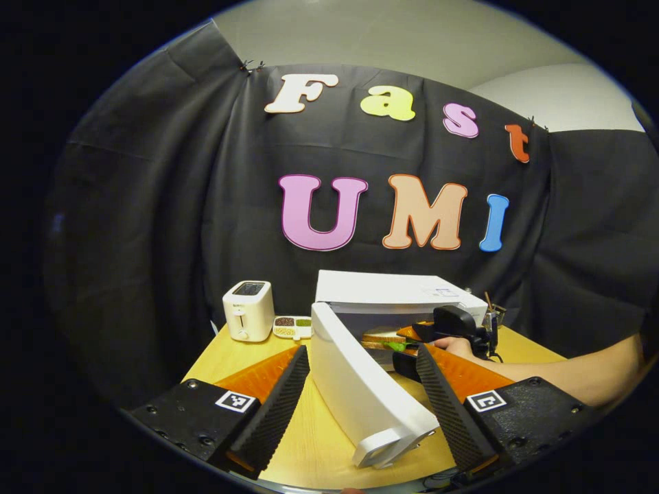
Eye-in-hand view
- When you look at this picture and think about how far things are from the camera, which would you say is nearer, the white microwave at [403, 291] or the small divided dish at [292, 326]?
= white microwave
- Which is more close to camera, the wooden table at [231, 357] or the spot at pixel [383, 245]?
= wooden table at [231, 357]
- Please report the distance between the lens and the white toaster at [248, 310]. (Unit: inches)
= 20.6
- camera to the spot at pixel [499, 202] distance pls
(Unit: inches)
= 29.1
- From the camera's point of view, which is nearer: the spot at pixel [390, 289] or the spot at pixel [360, 113]?
= spot at pixel [390, 289]
- Based on this photo, what's the distance between the small divided dish at [292, 326] and the white toaster at [248, 310]? (Unit: inches)
= 6.8
- Estimate the distance that separates the wooden table at [231, 357] and the white microwave at [403, 291]. (Unit: inches)
= 18.7
